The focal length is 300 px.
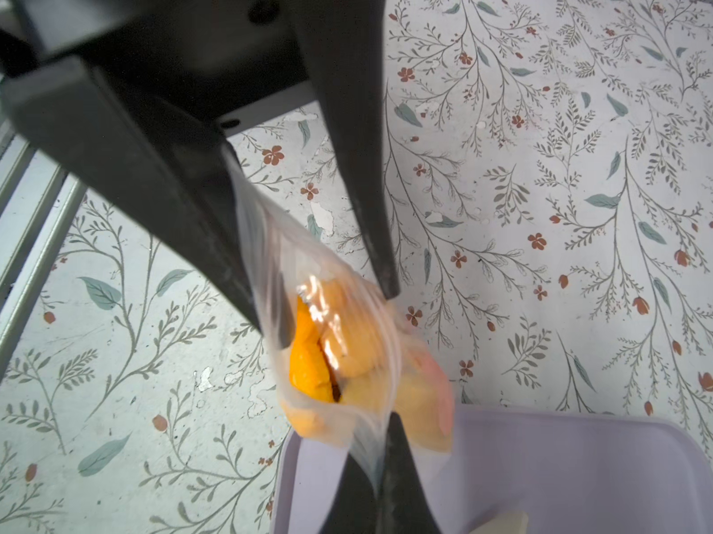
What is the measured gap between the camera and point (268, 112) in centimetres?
8.7

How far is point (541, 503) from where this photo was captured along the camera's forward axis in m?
0.20

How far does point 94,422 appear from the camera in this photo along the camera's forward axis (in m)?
0.21

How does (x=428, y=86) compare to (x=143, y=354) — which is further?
(x=428, y=86)

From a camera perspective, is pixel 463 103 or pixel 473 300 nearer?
pixel 473 300

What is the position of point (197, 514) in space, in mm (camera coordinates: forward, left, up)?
(195, 97, -143)

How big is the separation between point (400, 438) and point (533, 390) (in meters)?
0.20

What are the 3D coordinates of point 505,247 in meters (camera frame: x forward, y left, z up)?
(0.259, -0.135, 0.017)

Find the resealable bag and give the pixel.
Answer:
[353,370]

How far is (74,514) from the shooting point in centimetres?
19.3

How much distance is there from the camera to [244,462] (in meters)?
0.20

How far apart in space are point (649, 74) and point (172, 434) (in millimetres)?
600

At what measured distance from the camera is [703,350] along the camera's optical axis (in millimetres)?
240

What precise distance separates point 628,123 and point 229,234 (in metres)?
0.44

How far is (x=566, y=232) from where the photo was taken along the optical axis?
0.27 metres

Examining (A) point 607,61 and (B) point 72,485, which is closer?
(B) point 72,485

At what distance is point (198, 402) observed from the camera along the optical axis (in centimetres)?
21.3

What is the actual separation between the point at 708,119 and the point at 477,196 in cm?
33.1
